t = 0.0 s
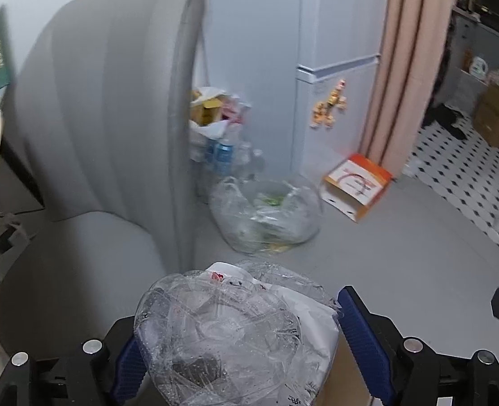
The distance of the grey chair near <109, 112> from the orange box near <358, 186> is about thirty-seven inches.
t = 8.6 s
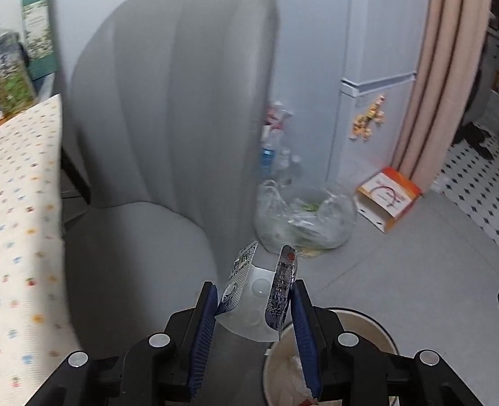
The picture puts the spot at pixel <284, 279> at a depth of four inches.
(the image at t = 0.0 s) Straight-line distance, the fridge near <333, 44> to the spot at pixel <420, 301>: thirty-six inches.
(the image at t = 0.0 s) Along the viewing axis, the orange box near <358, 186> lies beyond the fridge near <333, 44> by fifteen inches.
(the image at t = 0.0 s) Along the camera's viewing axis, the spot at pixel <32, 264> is eighteen inches out.
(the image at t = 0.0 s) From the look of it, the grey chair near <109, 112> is sixteen inches from the camera.
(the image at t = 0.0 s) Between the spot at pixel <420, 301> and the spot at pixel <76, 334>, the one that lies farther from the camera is the spot at pixel <420, 301>.
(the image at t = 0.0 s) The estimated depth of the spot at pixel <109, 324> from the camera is fifteen inches.
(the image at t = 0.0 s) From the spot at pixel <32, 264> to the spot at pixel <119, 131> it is fourteen inches.
